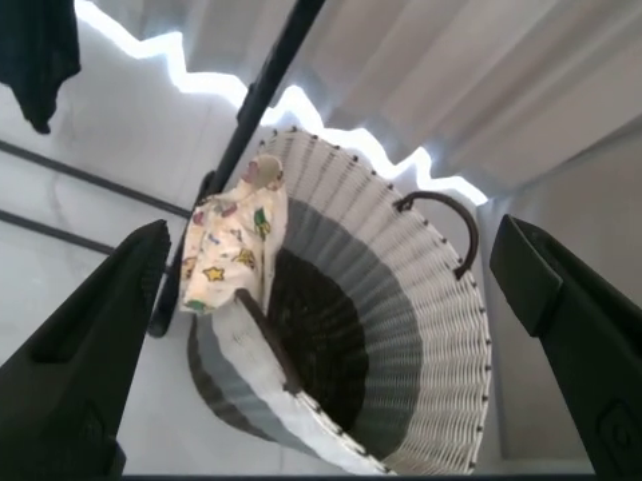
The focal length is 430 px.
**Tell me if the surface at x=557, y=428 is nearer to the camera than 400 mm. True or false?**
False

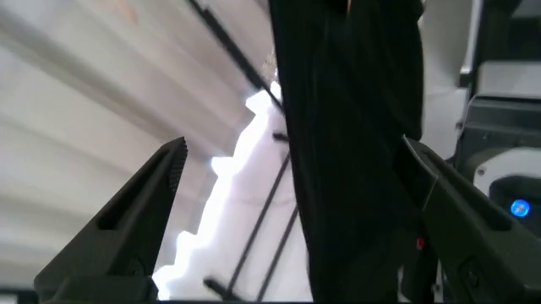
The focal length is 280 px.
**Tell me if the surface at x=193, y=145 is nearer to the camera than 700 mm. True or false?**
False

